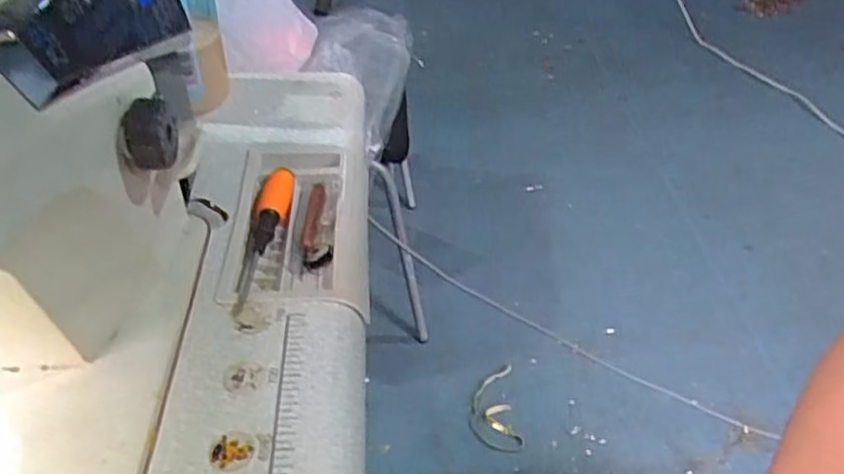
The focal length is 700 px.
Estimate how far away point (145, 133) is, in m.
0.413
